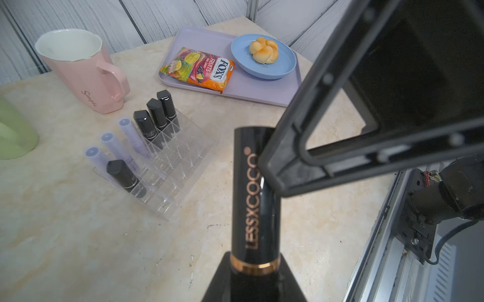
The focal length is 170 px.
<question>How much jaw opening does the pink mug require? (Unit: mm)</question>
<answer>78</answer>
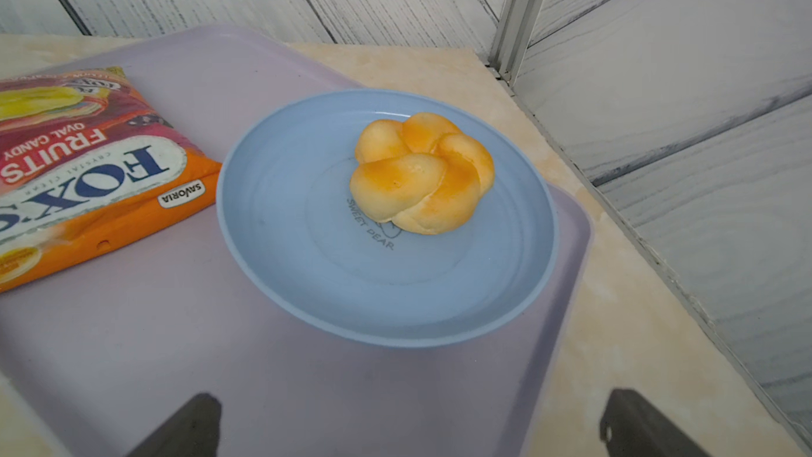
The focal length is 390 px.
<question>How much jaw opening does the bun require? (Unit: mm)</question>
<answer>78</answer>
